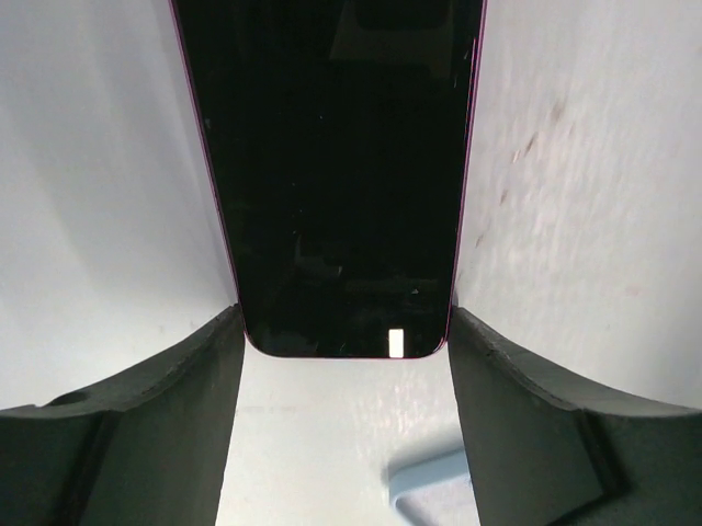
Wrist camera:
the phone seen at (x=340, y=175)/the spot at (x=197, y=218) closer to camera: the phone seen at (x=340, y=175)
the spot at (x=448, y=414)/the spot at (x=202, y=373) closer to camera: the spot at (x=202, y=373)
the spot at (x=210, y=223)/the spot at (x=613, y=68) closer to camera: the spot at (x=613, y=68)
the spot at (x=318, y=346)/the spot at (x=278, y=180) closer to camera: the spot at (x=278, y=180)
